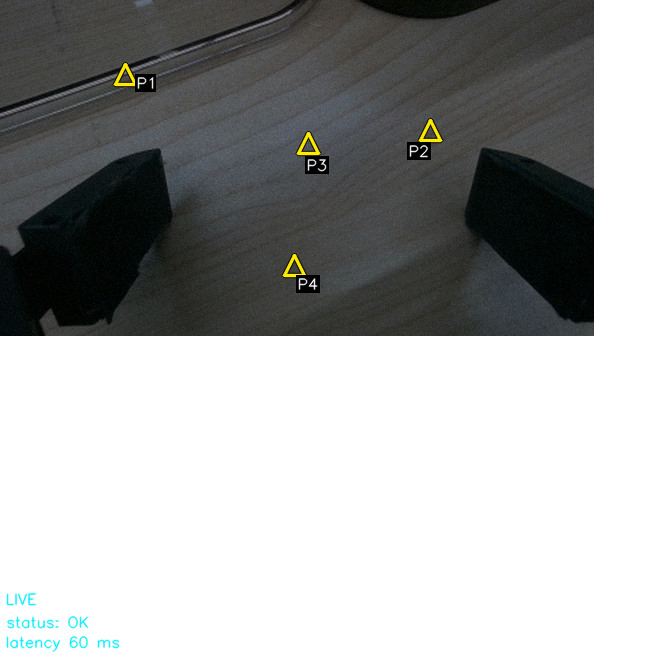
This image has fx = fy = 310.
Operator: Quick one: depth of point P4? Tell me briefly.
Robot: Roughly 90 mm from the viewpoint.
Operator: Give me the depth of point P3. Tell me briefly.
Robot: 105 mm.
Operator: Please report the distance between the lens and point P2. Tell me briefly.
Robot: Approximately 108 mm.
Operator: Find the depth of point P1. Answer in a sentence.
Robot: The camera is 107 mm from point P1.
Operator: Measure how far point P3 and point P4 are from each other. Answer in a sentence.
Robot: My estimate is 41 mm.
